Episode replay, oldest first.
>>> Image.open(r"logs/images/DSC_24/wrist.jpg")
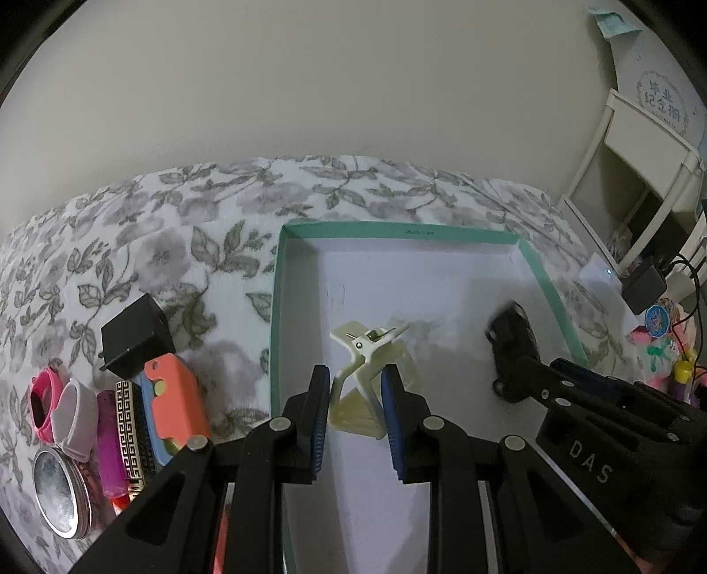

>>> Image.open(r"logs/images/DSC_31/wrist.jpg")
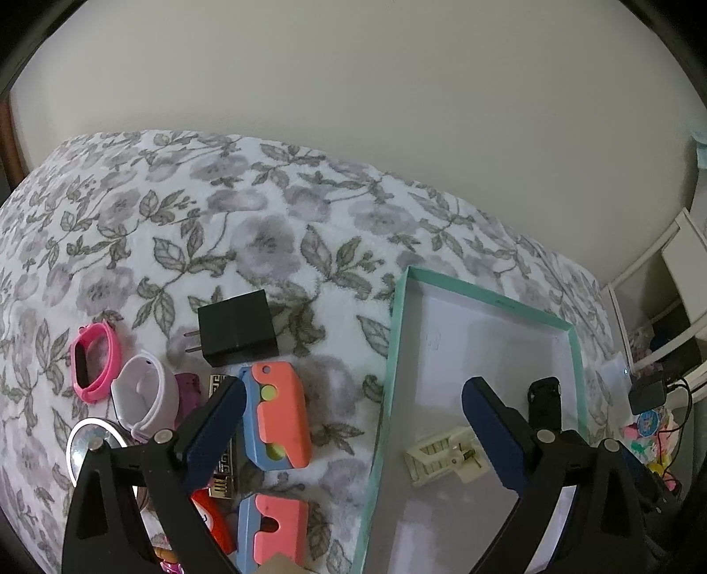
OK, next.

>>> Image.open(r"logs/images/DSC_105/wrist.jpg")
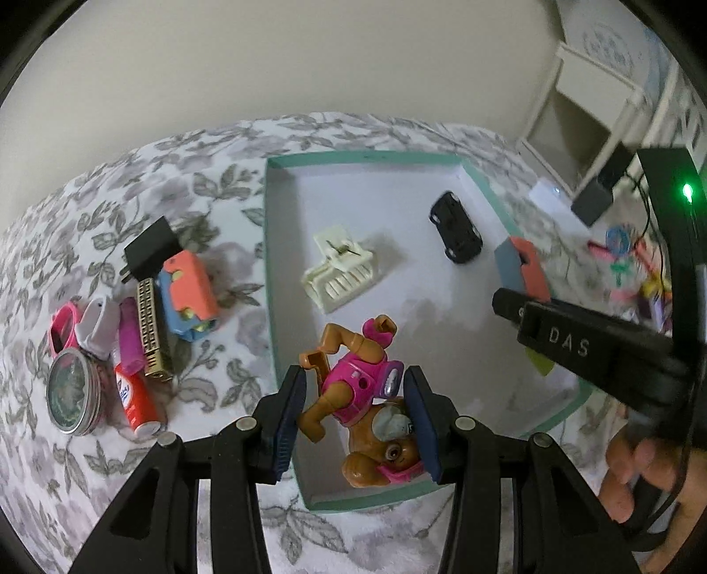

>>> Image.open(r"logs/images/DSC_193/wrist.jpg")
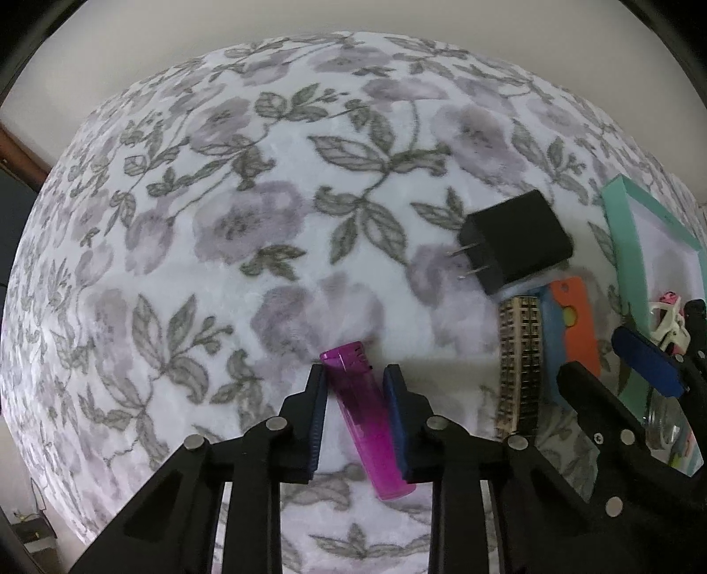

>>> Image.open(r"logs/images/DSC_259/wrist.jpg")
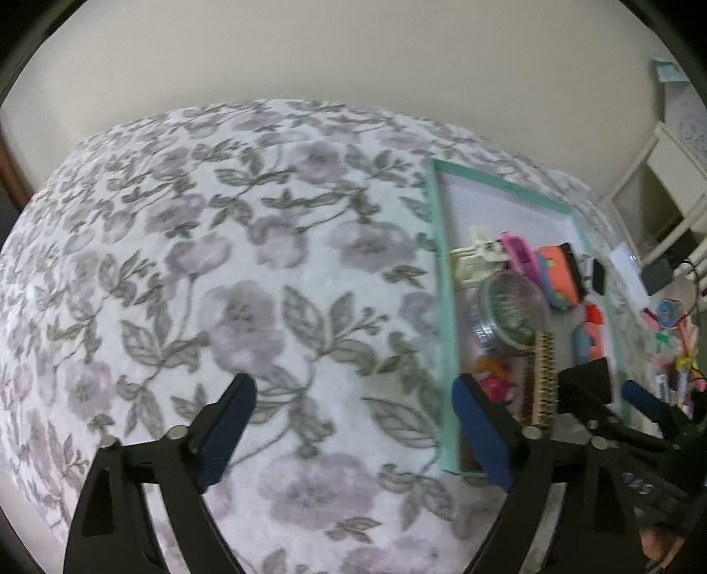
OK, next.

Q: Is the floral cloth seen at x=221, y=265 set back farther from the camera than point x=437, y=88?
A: no
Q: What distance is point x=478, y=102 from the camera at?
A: 32.8 centimetres
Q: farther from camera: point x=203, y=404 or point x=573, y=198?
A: point x=573, y=198
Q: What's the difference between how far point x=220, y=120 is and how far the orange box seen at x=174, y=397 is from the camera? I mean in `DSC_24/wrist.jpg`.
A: 15.2 centimetres
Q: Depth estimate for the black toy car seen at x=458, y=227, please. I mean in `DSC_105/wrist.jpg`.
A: 21.6 centimetres
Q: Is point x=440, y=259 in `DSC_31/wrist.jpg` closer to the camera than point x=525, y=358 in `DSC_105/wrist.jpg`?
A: no
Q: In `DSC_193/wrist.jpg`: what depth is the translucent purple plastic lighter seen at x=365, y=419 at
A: 11.3 centimetres
